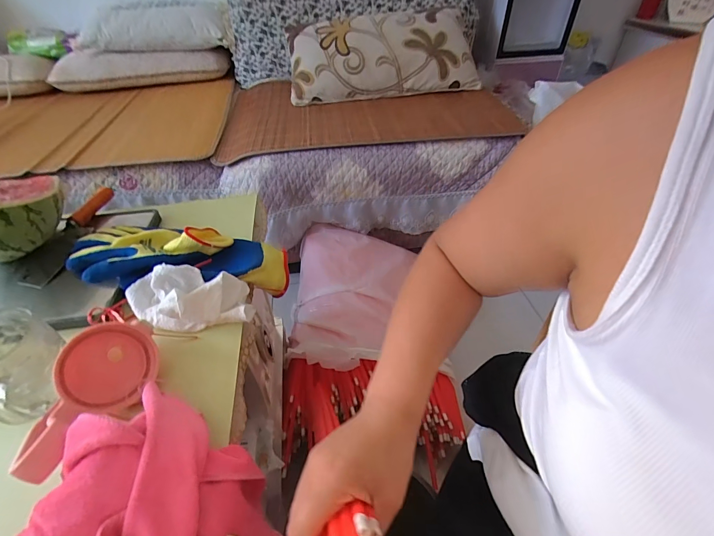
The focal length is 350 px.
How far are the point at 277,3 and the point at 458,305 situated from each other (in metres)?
1.402

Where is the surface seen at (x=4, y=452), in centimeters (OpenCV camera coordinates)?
(-39.3, 20.5, 38.9)

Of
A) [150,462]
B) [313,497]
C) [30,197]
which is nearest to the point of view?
[313,497]

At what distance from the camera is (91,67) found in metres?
1.274

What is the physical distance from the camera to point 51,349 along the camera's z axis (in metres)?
0.356

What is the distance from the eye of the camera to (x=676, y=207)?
16.2 cm

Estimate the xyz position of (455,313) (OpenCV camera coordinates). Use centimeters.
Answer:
(10.3, 4.8, 36.3)

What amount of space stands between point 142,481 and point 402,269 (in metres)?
0.776

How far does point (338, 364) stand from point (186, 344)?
34.4cm

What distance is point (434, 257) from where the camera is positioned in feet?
1.243

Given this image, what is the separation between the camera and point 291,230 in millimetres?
1012

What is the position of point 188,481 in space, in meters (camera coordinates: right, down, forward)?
(-0.131, 0.166, 0.272)

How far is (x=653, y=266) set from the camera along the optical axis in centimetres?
16.8

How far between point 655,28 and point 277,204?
233.7 cm

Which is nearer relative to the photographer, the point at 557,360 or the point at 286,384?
the point at 557,360

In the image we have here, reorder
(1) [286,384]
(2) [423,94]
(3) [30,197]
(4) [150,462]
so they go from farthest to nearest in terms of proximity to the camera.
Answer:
(2) [423,94] > (1) [286,384] > (3) [30,197] > (4) [150,462]

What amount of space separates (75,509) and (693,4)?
8.743ft

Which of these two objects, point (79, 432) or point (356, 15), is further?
point (356, 15)

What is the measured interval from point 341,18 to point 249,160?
2.488 feet

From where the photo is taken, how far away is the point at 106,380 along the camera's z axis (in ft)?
1.239

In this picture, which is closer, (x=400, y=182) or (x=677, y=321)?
(x=677, y=321)

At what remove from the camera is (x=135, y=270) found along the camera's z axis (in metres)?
0.474

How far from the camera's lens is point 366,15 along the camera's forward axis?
1.271 meters
